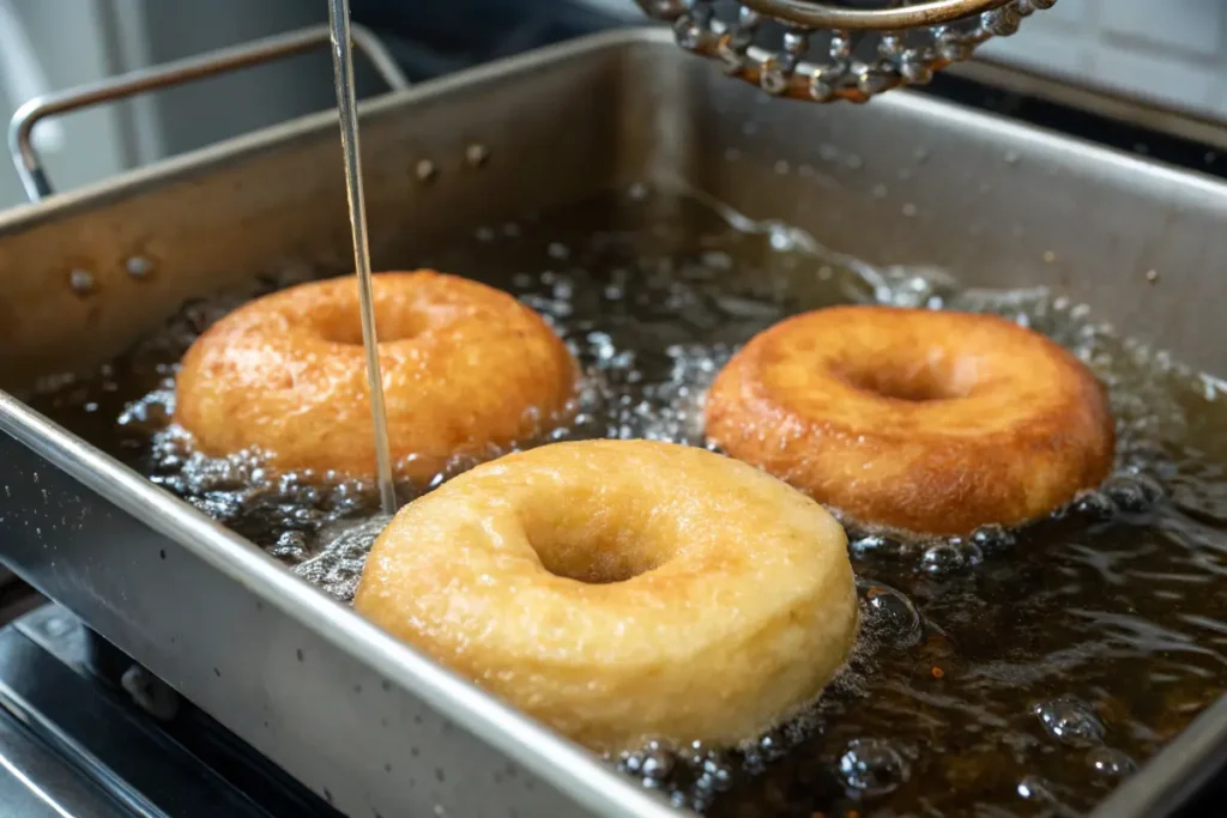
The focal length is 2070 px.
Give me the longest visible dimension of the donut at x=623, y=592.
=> About 9 cm, I think.
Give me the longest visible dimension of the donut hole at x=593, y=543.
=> About 3 cm, I think.
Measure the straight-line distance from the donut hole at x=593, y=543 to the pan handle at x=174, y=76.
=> 18 cm
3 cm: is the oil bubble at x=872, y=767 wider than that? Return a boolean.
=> False
